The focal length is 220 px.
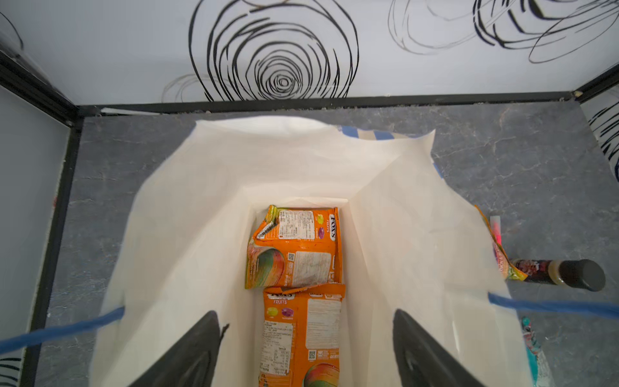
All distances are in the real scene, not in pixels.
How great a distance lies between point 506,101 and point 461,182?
0.874ft

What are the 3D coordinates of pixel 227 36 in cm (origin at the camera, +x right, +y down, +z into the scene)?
(-13.3, -24.7, 35.8)

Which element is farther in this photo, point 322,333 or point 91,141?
point 91,141

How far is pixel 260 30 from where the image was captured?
35.5 centimetres

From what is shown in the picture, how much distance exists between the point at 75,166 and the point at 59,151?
0.088 metres

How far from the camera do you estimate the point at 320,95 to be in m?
0.488

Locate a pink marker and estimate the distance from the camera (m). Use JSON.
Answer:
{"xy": [495, 228], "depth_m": 0.413}

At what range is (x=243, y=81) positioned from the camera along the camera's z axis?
0.438 meters

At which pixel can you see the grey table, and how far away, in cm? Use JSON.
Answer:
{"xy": [502, 150], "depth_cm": 47.2}

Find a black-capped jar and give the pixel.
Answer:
(566, 274)

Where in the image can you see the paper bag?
(187,215)

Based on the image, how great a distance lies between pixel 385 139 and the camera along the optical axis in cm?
14.4

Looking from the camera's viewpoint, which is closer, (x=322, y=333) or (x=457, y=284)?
(x=457, y=284)

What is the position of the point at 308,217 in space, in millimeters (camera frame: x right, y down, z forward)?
(1, 35, 366)

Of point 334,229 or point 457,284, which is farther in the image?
point 334,229

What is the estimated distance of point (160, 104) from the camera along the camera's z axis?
0.461 metres

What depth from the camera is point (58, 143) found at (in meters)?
0.427

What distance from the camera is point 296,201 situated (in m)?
0.343

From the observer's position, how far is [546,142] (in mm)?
487

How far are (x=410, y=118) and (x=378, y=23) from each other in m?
0.189

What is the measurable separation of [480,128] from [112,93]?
2.553 ft
